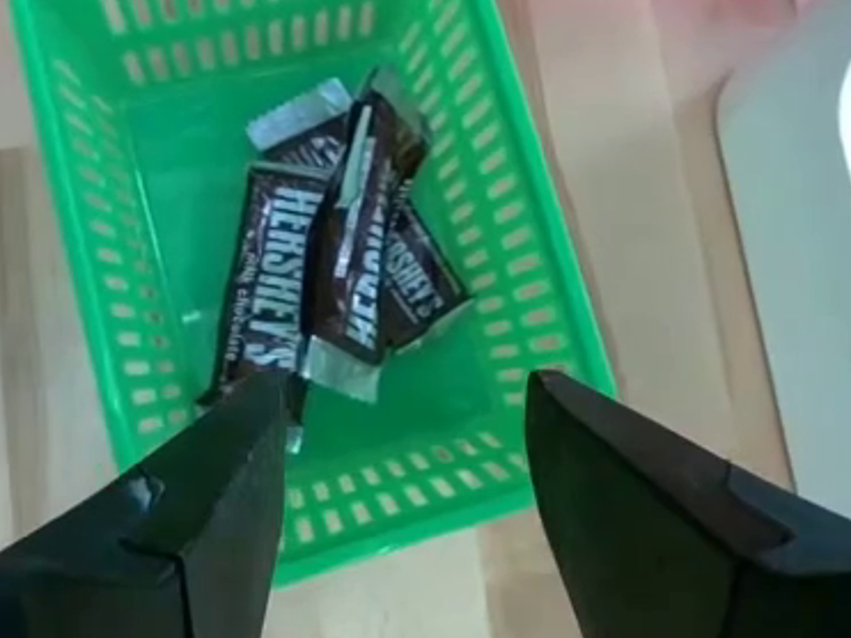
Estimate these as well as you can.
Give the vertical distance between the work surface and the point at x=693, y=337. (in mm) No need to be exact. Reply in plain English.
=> Measured up from the work surface, the point at x=693, y=337 is at 0 millimeters.
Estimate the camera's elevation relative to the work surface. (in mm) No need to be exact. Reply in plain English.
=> The camera is 225 millimeters above the work surface.
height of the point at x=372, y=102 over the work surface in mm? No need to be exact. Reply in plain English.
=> Measured up from the work surface, the point at x=372, y=102 is at 32 millimeters.
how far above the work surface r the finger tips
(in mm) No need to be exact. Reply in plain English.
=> The fingertips are 116 millimeters off the work surface.
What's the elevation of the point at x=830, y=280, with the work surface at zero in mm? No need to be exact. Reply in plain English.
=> Measured up from the work surface, the point at x=830, y=280 is at 41 millimeters.
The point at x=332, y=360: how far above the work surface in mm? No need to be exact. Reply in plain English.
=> Measured up from the work surface, the point at x=332, y=360 is at 33 millimeters.
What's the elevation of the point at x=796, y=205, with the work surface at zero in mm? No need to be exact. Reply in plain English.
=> Measured up from the work surface, the point at x=796, y=205 is at 34 millimeters.
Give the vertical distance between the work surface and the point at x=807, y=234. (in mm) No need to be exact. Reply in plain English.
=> The point at x=807, y=234 is 35 millimeters above the work surface.
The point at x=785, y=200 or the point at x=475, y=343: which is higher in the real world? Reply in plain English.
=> Of the point at x=785, y=200 and the point at x=475, y=343, the point at x=785, y=200 is higher.
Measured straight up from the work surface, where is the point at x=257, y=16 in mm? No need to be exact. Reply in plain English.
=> Relative to the work surface, the height of the point at x=257, y=16 is 28 millimeters.
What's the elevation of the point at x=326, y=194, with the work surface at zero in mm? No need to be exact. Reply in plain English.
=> Measured up from the work surface, the point at x=326, y=194 is at 26 millimeters.
